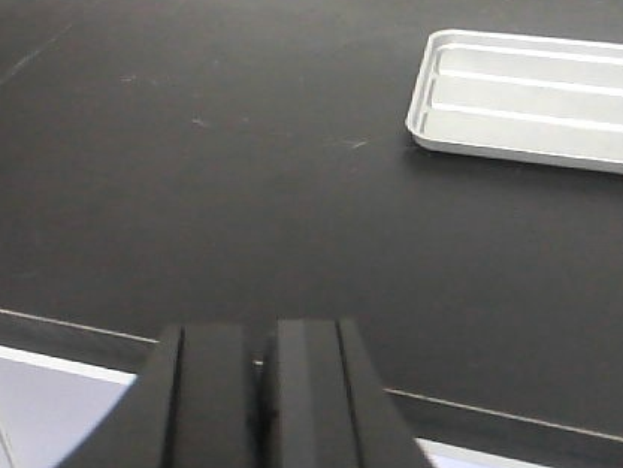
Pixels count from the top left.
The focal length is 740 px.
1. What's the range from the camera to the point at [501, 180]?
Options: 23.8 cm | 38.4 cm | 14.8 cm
38.4 cm
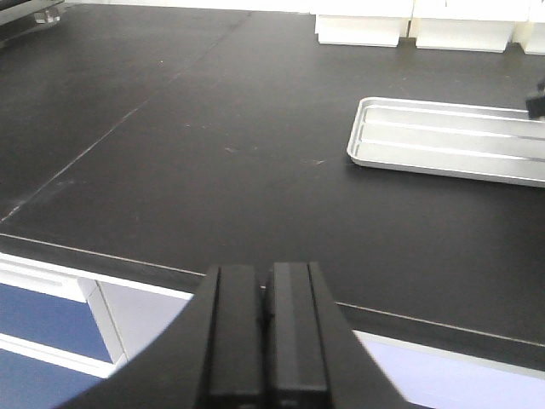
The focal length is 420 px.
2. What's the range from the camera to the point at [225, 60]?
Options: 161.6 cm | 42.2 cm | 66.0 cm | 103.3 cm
66.0 cm
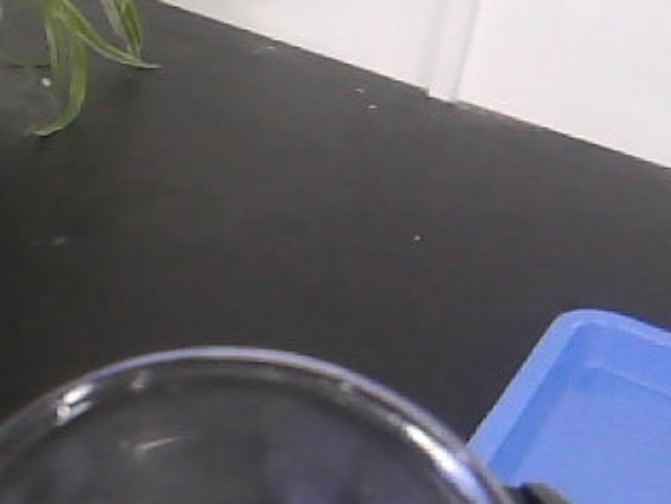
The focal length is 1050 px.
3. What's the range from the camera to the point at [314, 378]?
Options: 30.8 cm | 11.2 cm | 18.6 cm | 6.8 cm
11.2 cm
